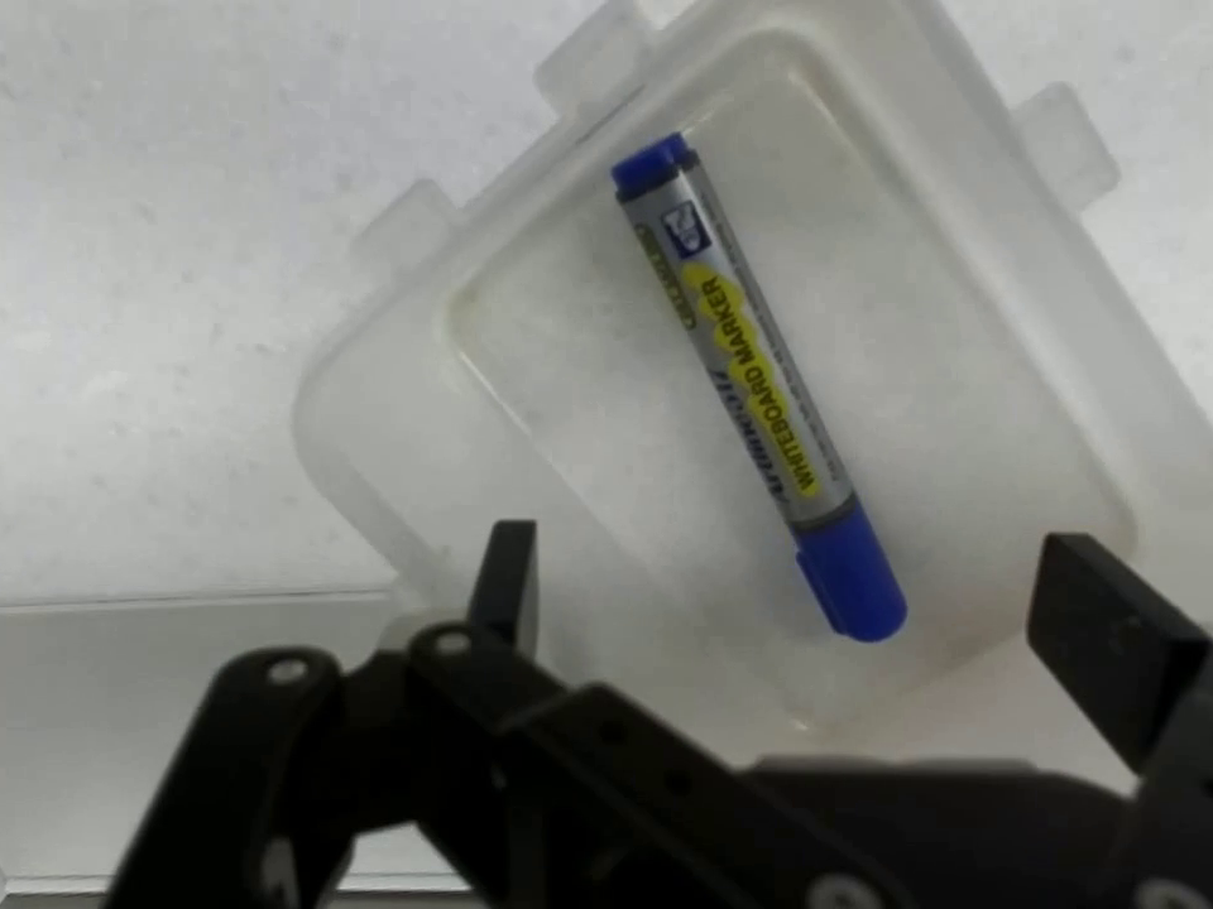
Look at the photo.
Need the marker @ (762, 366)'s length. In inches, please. 5.1in, roughly.
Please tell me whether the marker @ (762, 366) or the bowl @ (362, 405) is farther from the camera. That would be the bowl.
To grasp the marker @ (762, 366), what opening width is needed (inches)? Probably around 0.7in.
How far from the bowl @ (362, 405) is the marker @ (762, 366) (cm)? I'd say 10.3cm.
